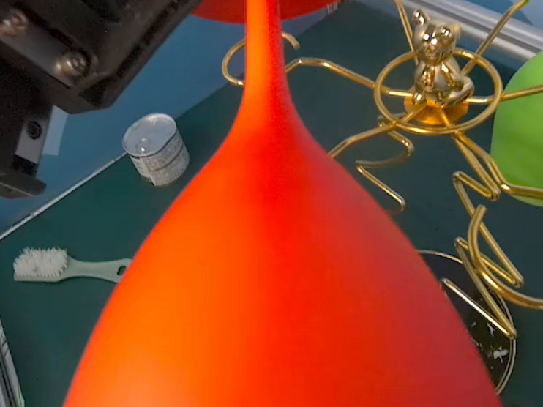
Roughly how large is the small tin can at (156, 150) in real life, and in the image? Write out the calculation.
Real size ≈ 9.5 cm
Edges: (140, 118), (172, 181)
Size in the image = sqrt((172 - 140)^2 + (181 - 118)^2) = 71 px
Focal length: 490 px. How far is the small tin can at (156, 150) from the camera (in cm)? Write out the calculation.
Depth = focal length * real size / size in the image = 490 * 9.5 / 71 = 65.6 cm
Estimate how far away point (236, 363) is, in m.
0.07
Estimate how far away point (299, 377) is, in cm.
6.4
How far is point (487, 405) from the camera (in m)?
0.07
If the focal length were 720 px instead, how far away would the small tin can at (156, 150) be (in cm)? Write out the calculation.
Depth = focal length * real size / size in the image = 720 * 9.5 / 71 = 96.3 cm
